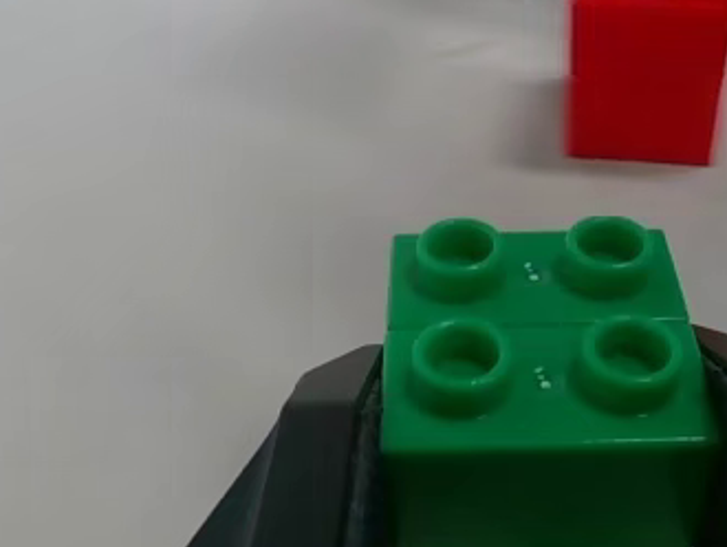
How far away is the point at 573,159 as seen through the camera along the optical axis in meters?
0.178

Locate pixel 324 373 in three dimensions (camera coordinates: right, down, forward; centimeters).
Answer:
(-0.4, 1.0, 8.6)

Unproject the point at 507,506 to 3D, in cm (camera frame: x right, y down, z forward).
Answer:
(1.4, 2.2, 8.0)

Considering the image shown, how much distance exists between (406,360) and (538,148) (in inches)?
4.25

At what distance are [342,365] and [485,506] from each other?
2.0 centimetres

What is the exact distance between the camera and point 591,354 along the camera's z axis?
0.259ft

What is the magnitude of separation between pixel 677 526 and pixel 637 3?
0.103 m

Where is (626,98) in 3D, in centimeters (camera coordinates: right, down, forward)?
(5.1, -3.4, 16.5)

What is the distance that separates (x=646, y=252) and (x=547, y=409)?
0.023 meters

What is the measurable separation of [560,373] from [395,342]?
0.67 inches

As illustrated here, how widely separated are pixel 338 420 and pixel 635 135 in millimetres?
118

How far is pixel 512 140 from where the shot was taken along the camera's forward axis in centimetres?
18.6

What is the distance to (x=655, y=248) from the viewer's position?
0.301 feet

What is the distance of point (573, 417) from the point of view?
77mm

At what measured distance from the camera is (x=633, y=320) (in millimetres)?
82

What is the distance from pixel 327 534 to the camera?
0.210ft

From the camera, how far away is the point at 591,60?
0.162 meters

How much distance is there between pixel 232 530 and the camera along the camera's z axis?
68mm
